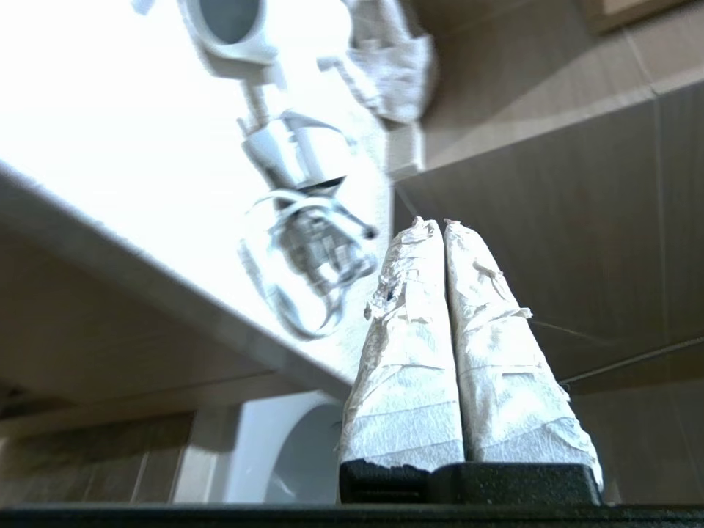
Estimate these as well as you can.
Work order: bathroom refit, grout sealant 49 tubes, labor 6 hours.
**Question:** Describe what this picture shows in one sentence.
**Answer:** A gripper with two fingers wrapped in worn white material is seen near a bright white countertop holding a blurry white object and a coiled pale cord, with brown tiled surfaces around it.

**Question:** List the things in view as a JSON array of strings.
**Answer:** ["two gripper fingers wrapped in white material", "white countertop", "blurry white object", "coiled pale cord", "crumpled whitish cloth-like item", "brown tiled surfaces", "curved white object below the counter"]

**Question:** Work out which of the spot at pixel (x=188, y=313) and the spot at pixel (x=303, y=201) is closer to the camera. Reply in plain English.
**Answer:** The spot at pixel (x=188, y=313) is closer to the camera.

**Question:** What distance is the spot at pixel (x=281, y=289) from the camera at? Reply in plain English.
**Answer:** Roughly 35.8 cm from the viewpoint.

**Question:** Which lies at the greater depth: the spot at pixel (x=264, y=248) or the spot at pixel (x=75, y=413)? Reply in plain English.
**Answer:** The spot at pixel (x=75, y=413) sits farther back.

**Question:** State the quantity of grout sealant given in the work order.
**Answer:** The work order lists 49 tubes of grout sealant.

